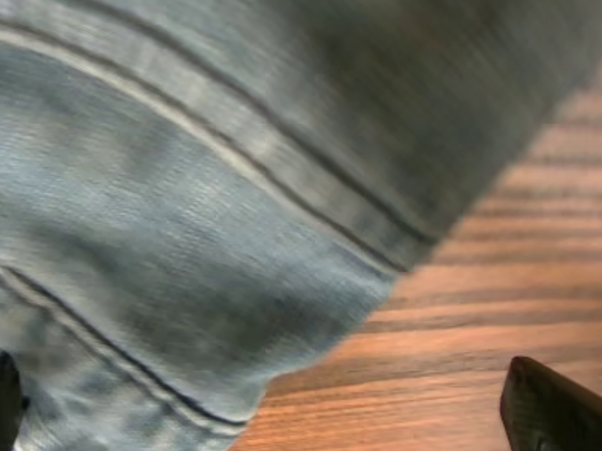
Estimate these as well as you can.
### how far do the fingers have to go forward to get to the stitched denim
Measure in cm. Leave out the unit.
1.8

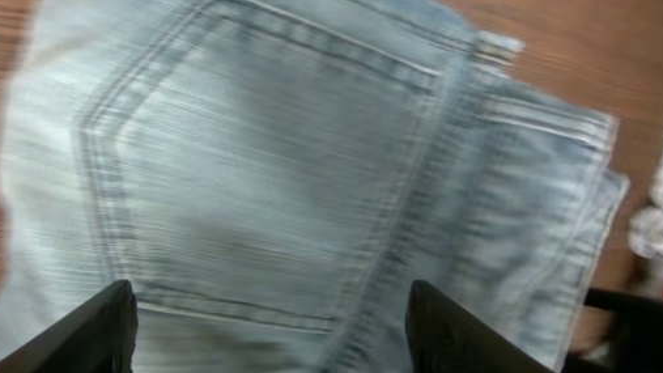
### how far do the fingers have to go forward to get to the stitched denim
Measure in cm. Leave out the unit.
13.3

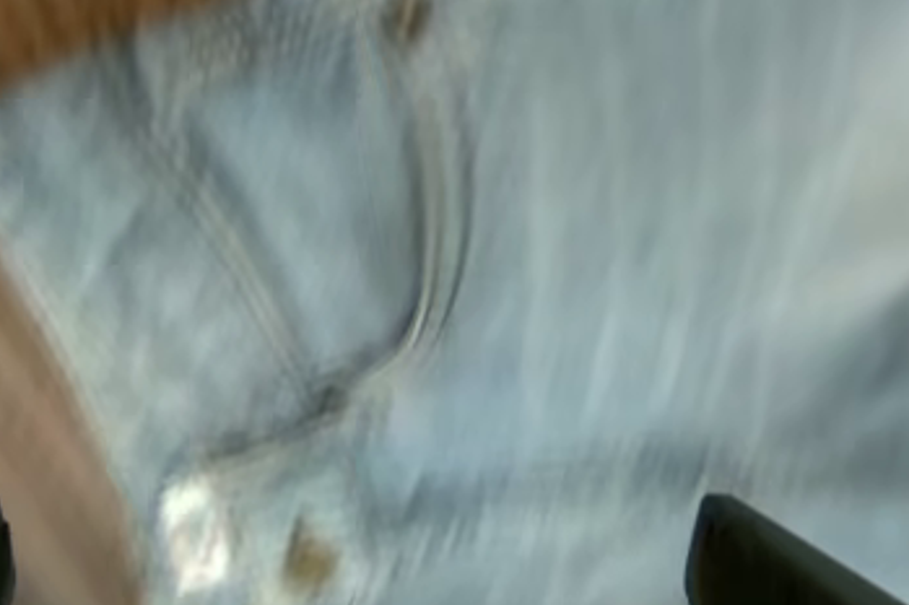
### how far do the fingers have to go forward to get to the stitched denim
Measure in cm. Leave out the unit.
13.8

